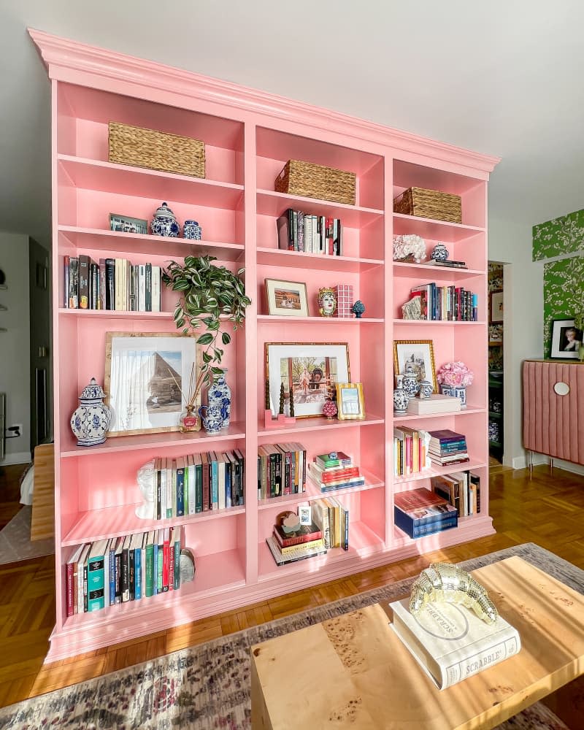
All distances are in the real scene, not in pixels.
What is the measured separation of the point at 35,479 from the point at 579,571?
3.42m

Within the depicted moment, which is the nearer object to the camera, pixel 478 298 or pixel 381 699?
pixel 381 699

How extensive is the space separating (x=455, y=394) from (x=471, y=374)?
203mm

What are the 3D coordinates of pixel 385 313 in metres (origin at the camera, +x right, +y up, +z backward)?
(0.57, 0.31, -2.05)

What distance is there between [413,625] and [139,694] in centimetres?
110

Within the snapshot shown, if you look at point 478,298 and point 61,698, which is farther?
point 478,298

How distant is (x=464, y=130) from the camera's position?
203cm

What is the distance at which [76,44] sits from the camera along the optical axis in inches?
55.1

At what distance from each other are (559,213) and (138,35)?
12.4ft

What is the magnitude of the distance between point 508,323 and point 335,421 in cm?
272

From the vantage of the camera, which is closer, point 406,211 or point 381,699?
point 381,699

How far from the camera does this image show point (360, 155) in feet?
6.65

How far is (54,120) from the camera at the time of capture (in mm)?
1450

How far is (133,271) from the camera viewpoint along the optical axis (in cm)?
164

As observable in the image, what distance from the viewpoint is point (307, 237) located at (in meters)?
1.94

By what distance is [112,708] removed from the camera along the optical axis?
126 centimetres

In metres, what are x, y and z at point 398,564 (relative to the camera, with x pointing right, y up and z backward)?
(0.66, -1.22, -2.08)

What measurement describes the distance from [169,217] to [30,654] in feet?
6.79

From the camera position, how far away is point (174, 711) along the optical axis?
1250 mm

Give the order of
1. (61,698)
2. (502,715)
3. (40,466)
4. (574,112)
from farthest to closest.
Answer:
(40,466) > (574,112) > (61,698) > (502,715)

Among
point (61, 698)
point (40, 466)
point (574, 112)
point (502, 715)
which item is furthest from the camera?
point (40, 466)

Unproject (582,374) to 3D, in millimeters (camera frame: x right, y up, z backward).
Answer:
(2622, -82, -3061)

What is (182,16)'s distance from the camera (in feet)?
4.32
